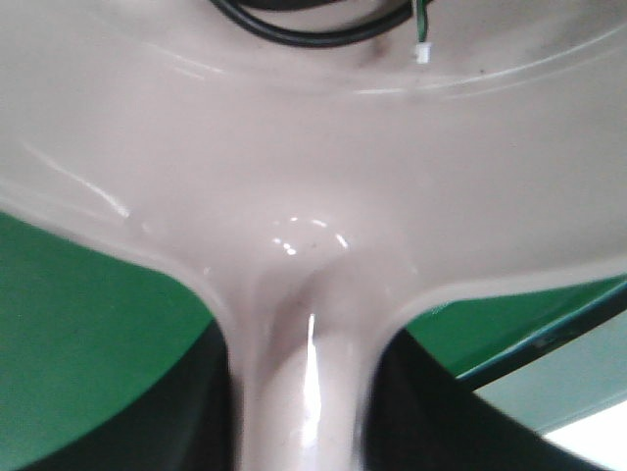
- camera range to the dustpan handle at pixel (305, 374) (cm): 8.8
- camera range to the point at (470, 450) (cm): 6.3
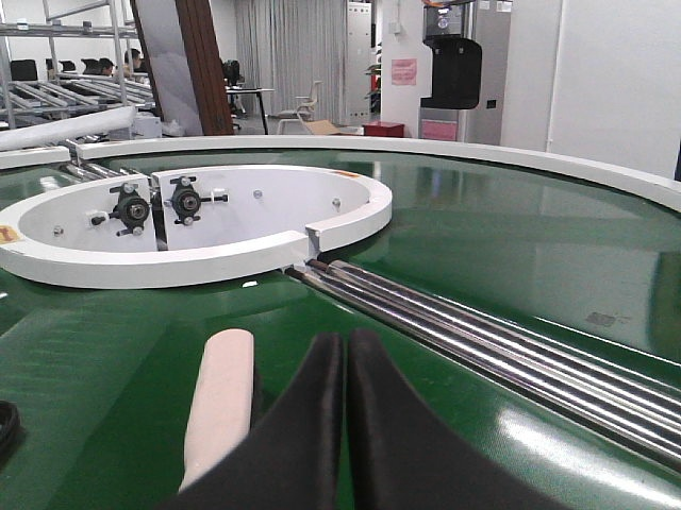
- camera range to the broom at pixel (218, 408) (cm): 31.9
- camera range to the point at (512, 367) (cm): 46.2
